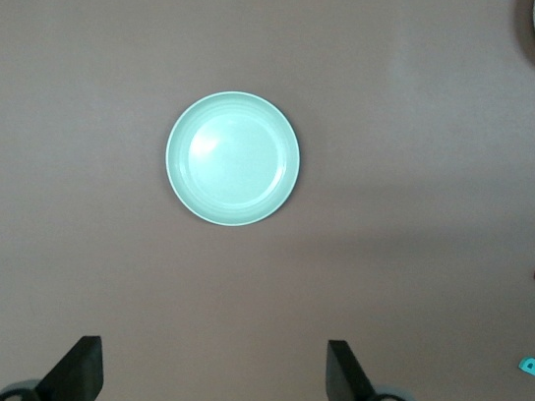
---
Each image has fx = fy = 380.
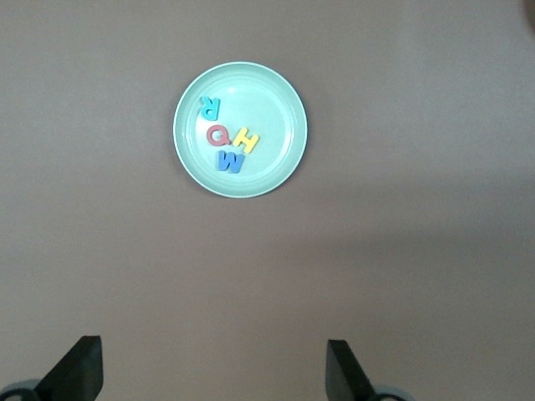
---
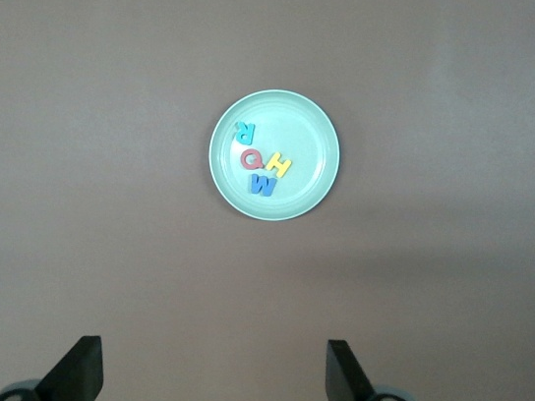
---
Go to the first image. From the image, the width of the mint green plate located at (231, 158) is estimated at 20.1 cm.
